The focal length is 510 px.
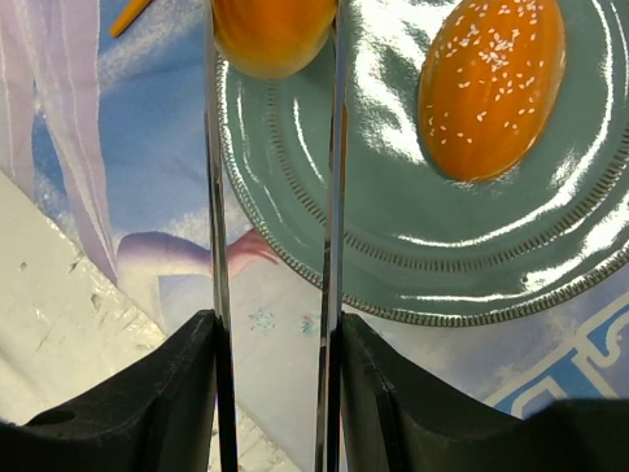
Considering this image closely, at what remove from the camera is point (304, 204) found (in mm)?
263

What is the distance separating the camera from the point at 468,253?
25.5 cm

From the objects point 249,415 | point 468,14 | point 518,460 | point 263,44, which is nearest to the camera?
point 518,460

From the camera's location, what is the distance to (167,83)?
0.273 metres

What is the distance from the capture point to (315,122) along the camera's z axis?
0.259 m

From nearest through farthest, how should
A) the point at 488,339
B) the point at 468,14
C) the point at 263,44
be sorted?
the point at 263,44, the point at 468,14, the point at 488,339

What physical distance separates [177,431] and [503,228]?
0.670 feet

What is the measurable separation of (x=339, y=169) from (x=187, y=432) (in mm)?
181

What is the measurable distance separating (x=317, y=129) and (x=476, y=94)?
81 mm

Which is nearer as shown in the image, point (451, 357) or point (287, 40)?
point (287, 40)

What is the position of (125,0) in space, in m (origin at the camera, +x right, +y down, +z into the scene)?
(-0.101, -0.126, 0.269)

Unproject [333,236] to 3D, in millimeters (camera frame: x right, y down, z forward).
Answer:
(9, 0, 261)

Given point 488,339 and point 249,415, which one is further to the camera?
point 249,415

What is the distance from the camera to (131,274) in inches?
11.49

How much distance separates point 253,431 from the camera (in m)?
0.300

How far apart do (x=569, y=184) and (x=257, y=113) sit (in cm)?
15.2

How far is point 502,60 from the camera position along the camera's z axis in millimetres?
201

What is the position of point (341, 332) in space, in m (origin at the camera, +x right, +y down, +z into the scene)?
(0.007, 0.024, 0.129)

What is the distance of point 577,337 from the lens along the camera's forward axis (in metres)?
0.262

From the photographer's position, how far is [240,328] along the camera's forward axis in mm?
289

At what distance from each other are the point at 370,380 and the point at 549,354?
207mm

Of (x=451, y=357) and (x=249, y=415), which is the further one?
(x=249, y=415)

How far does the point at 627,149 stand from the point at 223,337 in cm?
20.1
